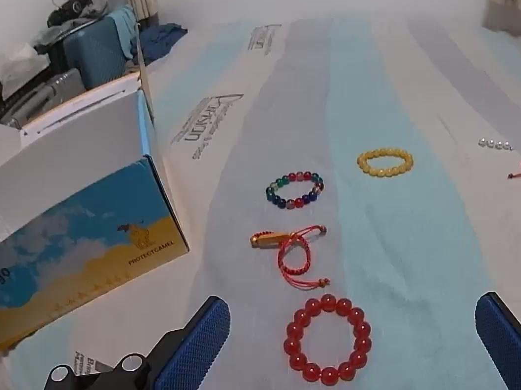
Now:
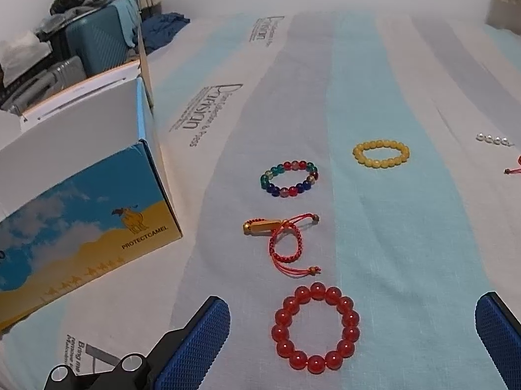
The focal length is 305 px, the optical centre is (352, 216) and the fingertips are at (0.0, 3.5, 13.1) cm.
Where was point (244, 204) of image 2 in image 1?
[250, 217]
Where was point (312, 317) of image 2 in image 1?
[324, 329]
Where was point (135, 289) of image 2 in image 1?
[143, 305]
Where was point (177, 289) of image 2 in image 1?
[186, 305]
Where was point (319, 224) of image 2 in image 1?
[326, 235]
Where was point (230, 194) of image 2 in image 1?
[236, 207]
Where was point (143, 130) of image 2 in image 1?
[147, 145]
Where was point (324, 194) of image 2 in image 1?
[330, 204]
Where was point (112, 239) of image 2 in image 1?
[118, 255]
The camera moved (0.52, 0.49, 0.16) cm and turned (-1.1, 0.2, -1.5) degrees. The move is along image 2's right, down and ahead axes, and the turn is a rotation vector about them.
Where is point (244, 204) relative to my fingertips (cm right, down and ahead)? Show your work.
Same point in image 1: (250, 217)
Lens distortion: small
With the camera's turn undone = (250, 217) rotated by (1.1, -0.2, 1.5) degrees = (249, 208)
Shift in x = 249 - 244 = 5 px, too small to triangulate
Estimated depth ≈ 31.2 cm
Right of the camera ≈ -11.6 cm
Down from the camera ≈ -1.2 cm
Offset = (right, down, depth) - fingertips = (-11.6, -1.2, 31.2) - (0.0, 3.5, 13.1) = (-11.6, -4.7, 18.1) cm
Between the fingers? no
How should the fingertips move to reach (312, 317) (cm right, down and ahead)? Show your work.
Same point in image 1: (324, 329)
Lens distortion: small
With the camera's turn undone = (324, 329) rotated by (1.1, -0.2, 1.5) degrees = (320, 322)
Shift in x = 320 - 312 = 8 px, too small to triangulate
Estimated depth ≈ 23.5 cm
Right of the camera ≈ -3.2 cm
Down from the camera ≈ 8.2 cm
Offset = (right, down, depth) - fingertips = (-3.2, 8.2, 23.5) - (0.0, 3.5, 13.1) = (-3.2, 4.7, 10.4) cm
Between the fingers? no
